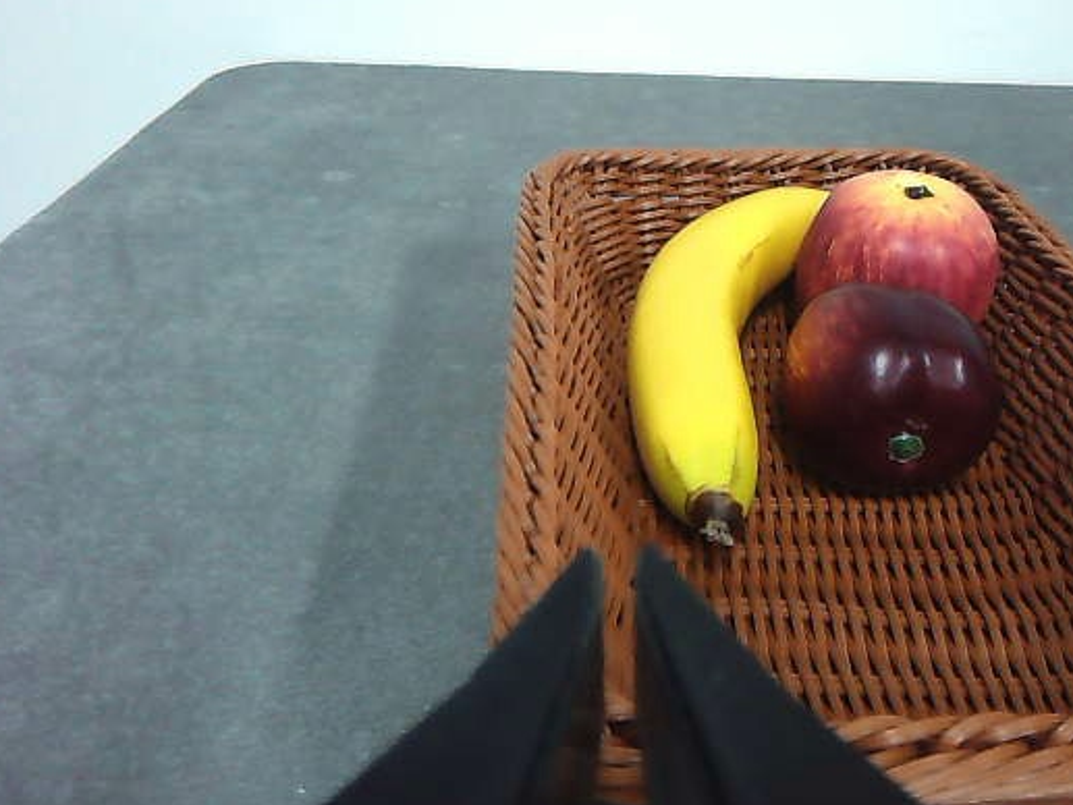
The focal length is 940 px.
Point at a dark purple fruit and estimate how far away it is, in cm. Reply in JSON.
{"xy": [891, 389], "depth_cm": 27.0}
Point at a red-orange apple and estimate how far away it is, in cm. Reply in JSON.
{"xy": [901, 229], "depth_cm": 31.8}
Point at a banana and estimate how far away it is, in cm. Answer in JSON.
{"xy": [694, 420], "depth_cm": 26.9}
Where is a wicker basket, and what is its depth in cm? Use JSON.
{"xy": [1034, 633], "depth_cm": 25.3}
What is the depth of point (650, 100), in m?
0.658
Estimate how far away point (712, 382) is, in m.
0.283
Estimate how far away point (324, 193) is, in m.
0.500
